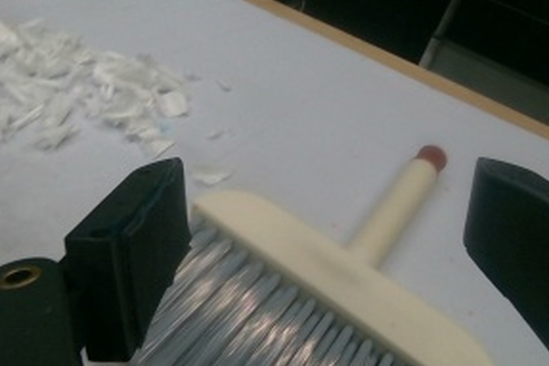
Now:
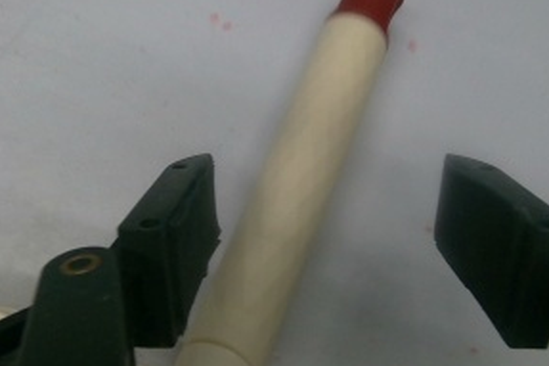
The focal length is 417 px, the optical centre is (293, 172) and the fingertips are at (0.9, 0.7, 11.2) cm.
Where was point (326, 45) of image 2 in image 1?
[410, 169]
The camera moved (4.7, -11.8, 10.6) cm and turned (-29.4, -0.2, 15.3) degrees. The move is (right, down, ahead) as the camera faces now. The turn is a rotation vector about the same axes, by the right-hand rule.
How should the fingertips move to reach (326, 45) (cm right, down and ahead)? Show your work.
Same point in image 1: (410, 169)
Lens distortion: small
Without the rotation = (410, 169) rotated by (29.4, 0.2, -15.3) degrees = (394, -104)
Disparity in y = -104 − 45 = -149 px
Pixels from centre = -104 − 172 = -276 px
Depth = (focal length × move down − pixels from centre × move ahead) ÷ disparity = (417 × (-11.8) − (-276) × 10.6) ÷ (-149) = (-4920.6 − (-2925.6)) ÷ (-149) = -1995 ÷ (-149) = 13.4 cm
Right of the camera = (x − centre x) × depth ÷ focal length = (326 − 293) × 13.4 ÷ 417 = 1.1 cm
Down from the camera = (y − centre y) × depth ÷ focal length = (45 − 172) × 13.4 ÷ 417 = -4.1 cm
Offset = (right, down, depth) − fingertips = (1.1, -4.1, 13.4) − (0.9, 0.7, 11.2) = (0.2, -4.8, 2.2) cm
Between the fingers? no
